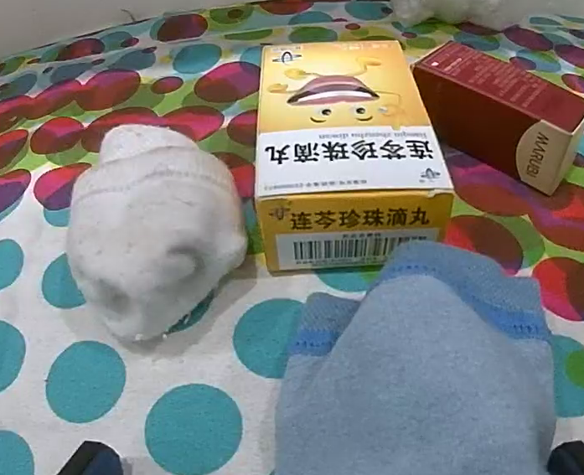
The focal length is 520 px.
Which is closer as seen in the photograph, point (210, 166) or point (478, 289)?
point (478, 289)

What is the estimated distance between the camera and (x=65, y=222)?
16.9 centimetres

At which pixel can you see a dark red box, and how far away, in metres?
(499, 117), 0.160 metres

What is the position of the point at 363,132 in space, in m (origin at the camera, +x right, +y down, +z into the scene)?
(0.020, -0.030, 0.142)

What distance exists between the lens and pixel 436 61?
6.76 inches

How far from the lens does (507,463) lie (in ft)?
0.22

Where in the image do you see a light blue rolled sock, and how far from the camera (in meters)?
[424,469], 0.072 meters

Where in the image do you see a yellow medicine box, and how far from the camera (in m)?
(348, 151), 0.136 m

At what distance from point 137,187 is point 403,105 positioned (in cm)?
8.1

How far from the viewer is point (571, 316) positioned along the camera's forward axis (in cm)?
13.1

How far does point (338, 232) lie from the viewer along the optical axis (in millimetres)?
135

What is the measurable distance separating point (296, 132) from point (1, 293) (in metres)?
0.11

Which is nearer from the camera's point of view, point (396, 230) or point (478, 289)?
point (478, 289)

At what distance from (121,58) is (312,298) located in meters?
0.19

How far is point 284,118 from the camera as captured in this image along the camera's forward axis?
14.9 centimetres

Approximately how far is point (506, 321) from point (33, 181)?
175mm

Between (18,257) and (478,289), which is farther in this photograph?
(18,257)

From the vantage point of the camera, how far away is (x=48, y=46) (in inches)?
10.86

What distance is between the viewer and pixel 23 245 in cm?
16.3

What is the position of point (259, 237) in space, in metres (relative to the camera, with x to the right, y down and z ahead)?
(-0.010, 0.000, 0.158)
